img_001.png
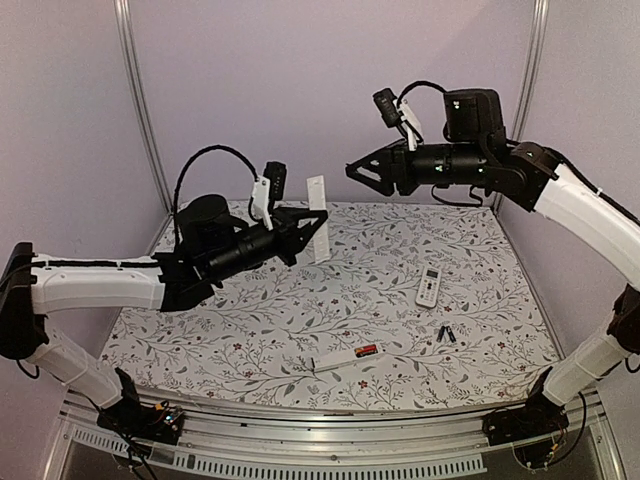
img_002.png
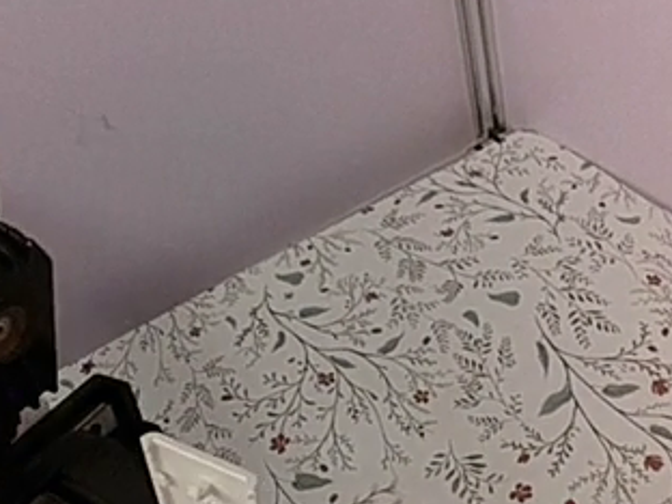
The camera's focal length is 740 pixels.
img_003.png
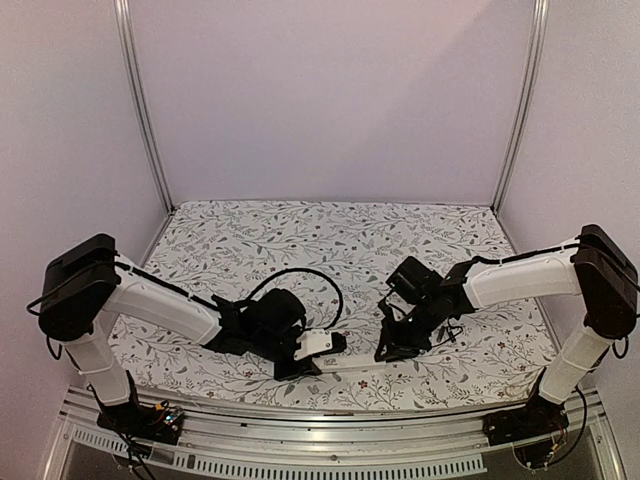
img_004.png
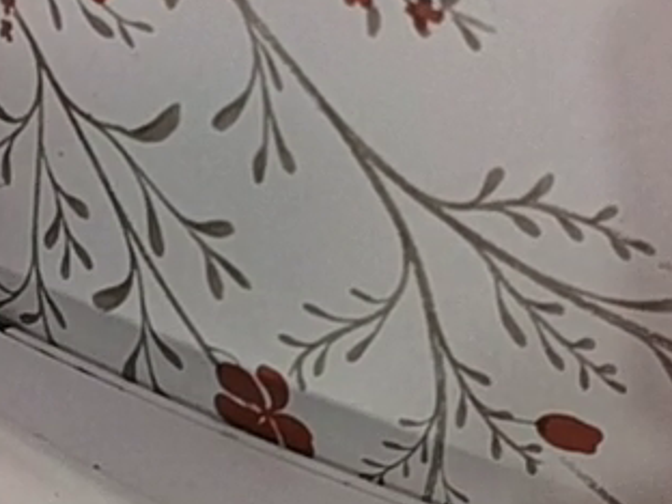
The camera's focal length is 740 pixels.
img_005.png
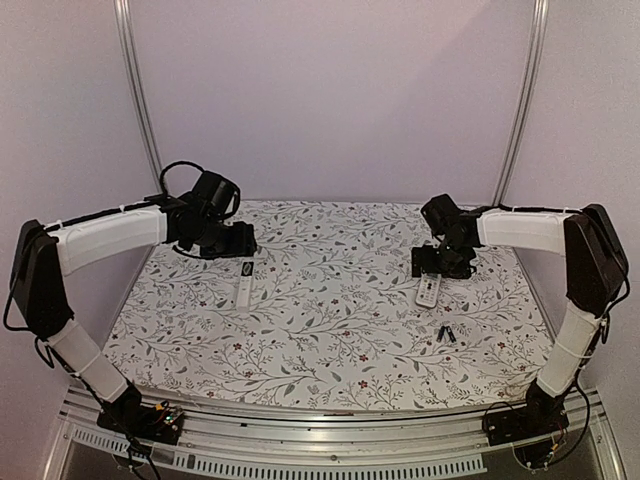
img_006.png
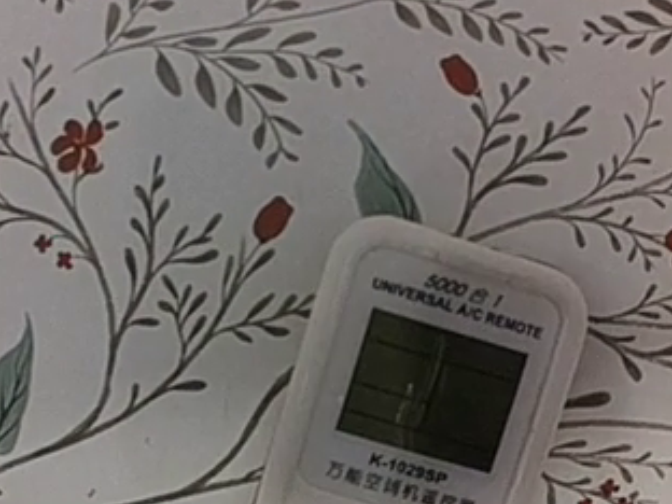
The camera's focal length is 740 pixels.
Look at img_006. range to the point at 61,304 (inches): 6.1
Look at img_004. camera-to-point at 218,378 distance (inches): 4.5
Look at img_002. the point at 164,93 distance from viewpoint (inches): 28.2
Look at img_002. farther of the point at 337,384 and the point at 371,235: point at 371,235
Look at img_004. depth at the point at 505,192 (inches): 3.2
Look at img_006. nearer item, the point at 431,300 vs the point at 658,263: point at 431,300
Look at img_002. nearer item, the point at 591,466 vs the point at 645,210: point at 591,466
